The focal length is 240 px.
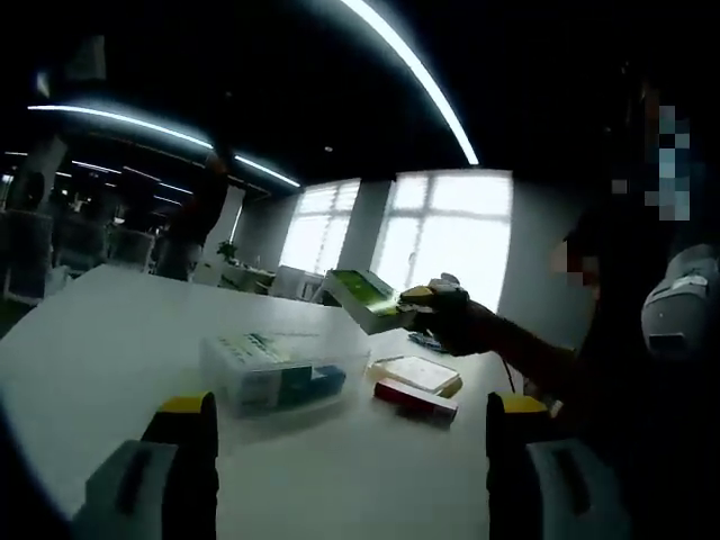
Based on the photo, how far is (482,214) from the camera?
95.88 inches

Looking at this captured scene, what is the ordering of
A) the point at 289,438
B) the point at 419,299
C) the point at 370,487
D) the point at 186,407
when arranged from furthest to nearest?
1. the point at 419,299
2. the point at 289,438
3. the point at 370,487
4. the point at 186,407

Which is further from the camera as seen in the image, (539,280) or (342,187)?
(342,187)

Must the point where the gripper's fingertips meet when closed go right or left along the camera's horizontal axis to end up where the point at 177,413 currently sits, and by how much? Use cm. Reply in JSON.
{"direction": "left", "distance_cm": 6.8}

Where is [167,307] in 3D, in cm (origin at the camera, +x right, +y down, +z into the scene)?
(-47.6, 5.6, 45.6)

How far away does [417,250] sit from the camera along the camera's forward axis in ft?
9.694

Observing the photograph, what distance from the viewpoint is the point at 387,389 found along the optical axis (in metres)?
0.374

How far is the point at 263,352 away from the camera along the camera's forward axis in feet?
0.931

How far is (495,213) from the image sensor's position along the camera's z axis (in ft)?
7.619

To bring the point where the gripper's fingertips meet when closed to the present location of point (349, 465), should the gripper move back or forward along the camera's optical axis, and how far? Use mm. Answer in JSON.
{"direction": "forward", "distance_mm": 63}

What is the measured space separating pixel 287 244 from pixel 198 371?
4.939 m

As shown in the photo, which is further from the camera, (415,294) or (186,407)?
(415,294)

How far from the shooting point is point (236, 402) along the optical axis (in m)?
0.212

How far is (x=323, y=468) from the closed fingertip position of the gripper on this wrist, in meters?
0.134

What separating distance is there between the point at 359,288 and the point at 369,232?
3.323 meters

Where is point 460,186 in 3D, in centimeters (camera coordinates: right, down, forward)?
(131.9, -126.4, 266.6)

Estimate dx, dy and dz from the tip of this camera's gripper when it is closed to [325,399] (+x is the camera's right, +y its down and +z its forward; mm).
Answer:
(-44, 117, 195)

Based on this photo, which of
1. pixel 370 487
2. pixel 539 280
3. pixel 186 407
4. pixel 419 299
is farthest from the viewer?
pixel 539 280

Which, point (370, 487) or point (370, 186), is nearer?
point (370, 487)

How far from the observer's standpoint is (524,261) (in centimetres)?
203.0

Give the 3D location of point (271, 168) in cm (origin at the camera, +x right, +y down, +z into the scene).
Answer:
(-176.4, -240.5, 427.7)

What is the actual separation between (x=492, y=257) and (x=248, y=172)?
5.256m

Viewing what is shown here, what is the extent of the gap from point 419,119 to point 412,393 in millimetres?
2985

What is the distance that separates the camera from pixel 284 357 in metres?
0.294

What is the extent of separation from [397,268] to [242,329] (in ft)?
9.012

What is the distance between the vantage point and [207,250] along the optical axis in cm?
510.2

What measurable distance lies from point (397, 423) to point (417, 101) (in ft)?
9.362
